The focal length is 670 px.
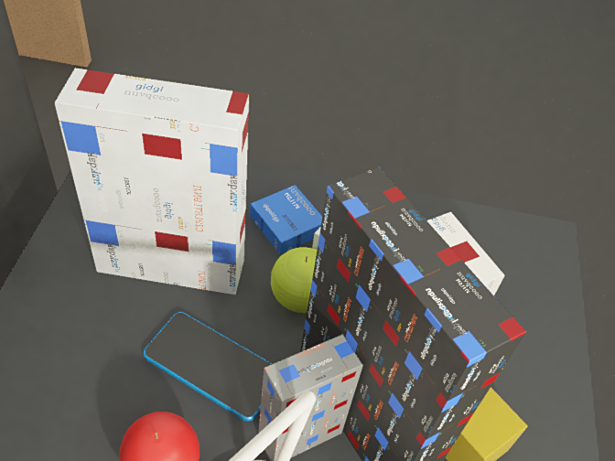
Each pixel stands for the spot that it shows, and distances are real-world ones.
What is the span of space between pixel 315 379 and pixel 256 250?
329mm

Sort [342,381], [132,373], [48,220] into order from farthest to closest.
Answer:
[48,220]
[132,373]
[342,381]

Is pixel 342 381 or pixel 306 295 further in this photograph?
pixel 306 295

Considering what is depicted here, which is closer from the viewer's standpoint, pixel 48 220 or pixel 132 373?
pixel 132 373

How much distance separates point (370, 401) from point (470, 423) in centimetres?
12.6

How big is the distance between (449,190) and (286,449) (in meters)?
1.531

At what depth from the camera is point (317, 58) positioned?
242.0 cm

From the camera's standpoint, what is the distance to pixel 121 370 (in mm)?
800

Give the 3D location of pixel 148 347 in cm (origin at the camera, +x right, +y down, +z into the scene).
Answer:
(-19.4, 14.3, 81.5)

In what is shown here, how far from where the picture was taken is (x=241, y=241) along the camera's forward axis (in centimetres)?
85.2

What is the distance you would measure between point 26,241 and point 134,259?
0.378 metres

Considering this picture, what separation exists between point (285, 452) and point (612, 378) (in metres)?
1.315

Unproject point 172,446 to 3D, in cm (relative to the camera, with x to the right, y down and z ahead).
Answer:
(-13.6, 21.8, 67.2)

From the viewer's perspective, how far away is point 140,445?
0.669 meters

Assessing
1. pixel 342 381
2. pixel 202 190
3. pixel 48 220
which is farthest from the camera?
pixel 48 220

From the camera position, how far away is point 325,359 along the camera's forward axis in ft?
2.141

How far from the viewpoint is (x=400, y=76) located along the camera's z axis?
7.843 feet

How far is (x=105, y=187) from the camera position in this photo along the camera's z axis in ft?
2.480

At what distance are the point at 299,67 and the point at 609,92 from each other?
43.09 inches

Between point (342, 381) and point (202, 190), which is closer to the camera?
point (342, 381)

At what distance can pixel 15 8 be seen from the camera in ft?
7.021

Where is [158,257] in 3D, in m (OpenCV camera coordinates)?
(-0.189, 0.034, 0.845)

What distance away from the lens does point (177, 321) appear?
0.842 meters
